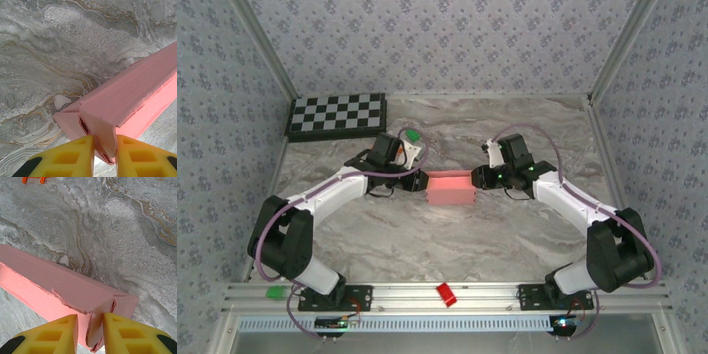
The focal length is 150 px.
**Question:** vertical gripper-frame offset to the box near (137, 94) in millimetres? A rough figure will do. Use a full sentence.
**Answer:** In the gripper frame, the vertical correction needed to align with the box near (137, 94) is 33 mm up.

**Question:** If you want to line up with the box near (137, 94), is it a left or a right move? Use a full sentence.
**Answer:** In the photo, the box near (137, 94) is found to the right of the gripper.

